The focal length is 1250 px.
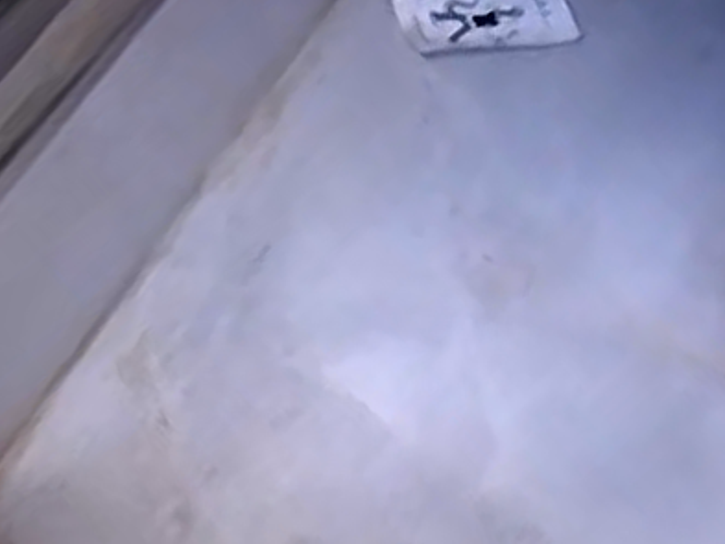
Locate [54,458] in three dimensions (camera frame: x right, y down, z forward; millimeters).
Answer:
(-124, 75, 502)

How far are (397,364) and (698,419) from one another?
0.417 feet

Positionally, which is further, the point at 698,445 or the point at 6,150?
the point at 698,445

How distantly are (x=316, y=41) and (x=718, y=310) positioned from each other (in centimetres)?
23.7

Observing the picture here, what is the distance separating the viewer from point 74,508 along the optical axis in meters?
0.492

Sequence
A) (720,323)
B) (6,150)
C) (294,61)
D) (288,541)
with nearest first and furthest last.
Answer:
(6,150) → (288,541) → (720,323) → (294,61)

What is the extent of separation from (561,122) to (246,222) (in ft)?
0.530

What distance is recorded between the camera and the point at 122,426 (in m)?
0.509

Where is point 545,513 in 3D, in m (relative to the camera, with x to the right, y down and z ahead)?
(0.072, 0.095, 0.495)

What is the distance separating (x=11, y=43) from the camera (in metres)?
0.456

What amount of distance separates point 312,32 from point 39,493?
0.273m

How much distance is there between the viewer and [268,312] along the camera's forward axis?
0.542m

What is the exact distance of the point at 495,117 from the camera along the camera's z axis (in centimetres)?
60.4

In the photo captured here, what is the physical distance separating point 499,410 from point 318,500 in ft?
0.281

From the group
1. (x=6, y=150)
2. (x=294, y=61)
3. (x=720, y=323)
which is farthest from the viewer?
(x=294, y=61)

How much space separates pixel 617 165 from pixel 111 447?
268 millimetres

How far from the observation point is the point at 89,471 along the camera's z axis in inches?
19.66

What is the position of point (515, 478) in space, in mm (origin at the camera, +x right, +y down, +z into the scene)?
(61, 83, 505)

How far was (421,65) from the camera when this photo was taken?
61.9cm

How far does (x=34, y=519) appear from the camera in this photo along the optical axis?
1.601 feet

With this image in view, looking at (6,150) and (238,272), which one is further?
(238,272)

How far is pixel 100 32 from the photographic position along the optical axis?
0.453 m

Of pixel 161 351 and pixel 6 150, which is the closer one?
pixel 6 150
